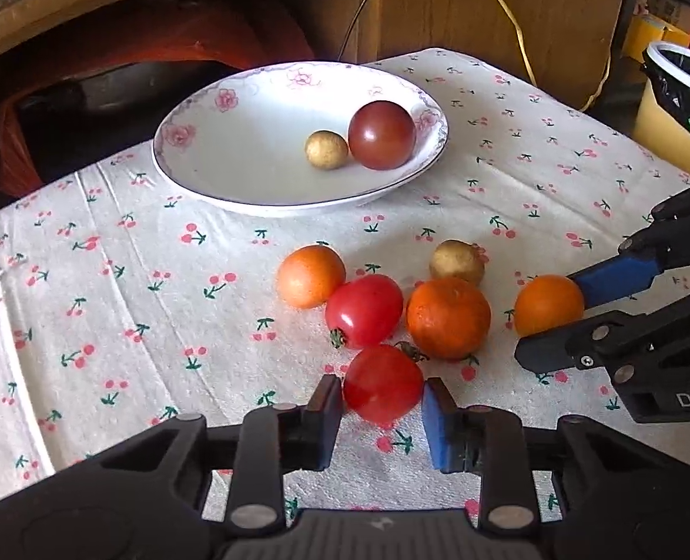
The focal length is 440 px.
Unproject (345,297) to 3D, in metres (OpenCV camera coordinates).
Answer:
(0.000, 0.007, 0.175)

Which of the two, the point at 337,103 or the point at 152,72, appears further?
the point at 152,72

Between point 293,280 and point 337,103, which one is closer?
point 293,280

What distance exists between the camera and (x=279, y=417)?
0.100m

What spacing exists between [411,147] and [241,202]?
0.353 ft

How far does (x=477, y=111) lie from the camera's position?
328mm

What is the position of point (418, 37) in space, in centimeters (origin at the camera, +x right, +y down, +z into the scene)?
(7.2, -25.2, 39.8)

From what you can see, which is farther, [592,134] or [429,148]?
[592,134]

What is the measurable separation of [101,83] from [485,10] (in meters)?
0.402

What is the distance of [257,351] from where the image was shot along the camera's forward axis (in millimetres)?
183

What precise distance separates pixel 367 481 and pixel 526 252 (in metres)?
0.147

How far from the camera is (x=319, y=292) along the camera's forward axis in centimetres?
18.2

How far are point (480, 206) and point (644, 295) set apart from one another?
109 mm

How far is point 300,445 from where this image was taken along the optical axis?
102mm

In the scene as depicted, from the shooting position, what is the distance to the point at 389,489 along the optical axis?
14.3 centimetres

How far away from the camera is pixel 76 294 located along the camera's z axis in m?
0.200

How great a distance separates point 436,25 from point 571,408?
1.307 ft

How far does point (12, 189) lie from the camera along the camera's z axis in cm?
28.5

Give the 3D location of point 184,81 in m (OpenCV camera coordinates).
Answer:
(-0.157, -0.190, 0.370)

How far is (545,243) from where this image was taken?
226 millimetres

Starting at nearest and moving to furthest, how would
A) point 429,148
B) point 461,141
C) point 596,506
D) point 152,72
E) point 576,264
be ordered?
point 596,506 → point 576,264 → point 429,148 → point 461,141 → point 152,72

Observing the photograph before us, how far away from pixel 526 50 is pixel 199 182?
44.1 cm

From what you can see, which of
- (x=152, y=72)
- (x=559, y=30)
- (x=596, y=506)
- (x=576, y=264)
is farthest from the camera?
(x=559, y=30)
